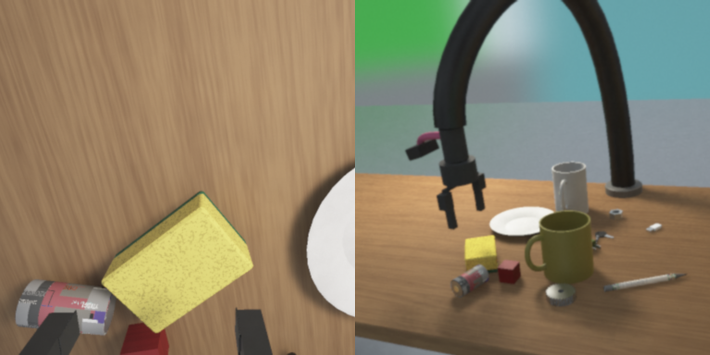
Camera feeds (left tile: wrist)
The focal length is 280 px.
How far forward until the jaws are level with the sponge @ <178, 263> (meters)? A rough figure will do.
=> roughly 0.06 meters
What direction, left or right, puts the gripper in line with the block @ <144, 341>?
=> left
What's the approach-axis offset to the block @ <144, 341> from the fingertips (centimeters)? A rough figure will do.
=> roughly 7 centimeters
